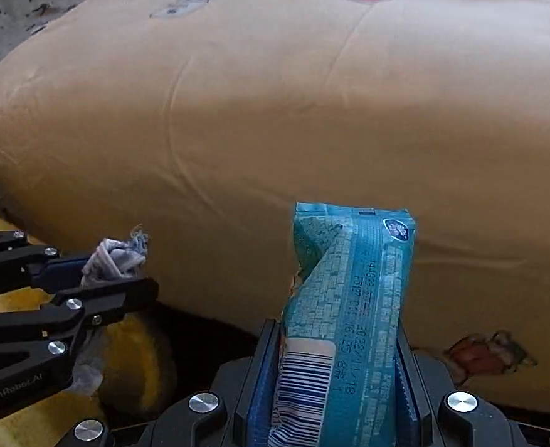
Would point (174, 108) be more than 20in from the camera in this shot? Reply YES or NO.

NO

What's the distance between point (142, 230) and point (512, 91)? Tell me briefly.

Straight-line distance, point (142, 230) to point (512, 91): 9.3in.

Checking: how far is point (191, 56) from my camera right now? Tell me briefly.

In camera coordinates, point (191, 56) has a depth of 9.5in.

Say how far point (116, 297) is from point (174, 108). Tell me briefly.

Measured point to point, point (116, 297) and point (174, 108) are 4.5in apart.

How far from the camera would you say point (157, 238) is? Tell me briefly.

From where the picture was taken, point (157, 238) is about 10.1in away.

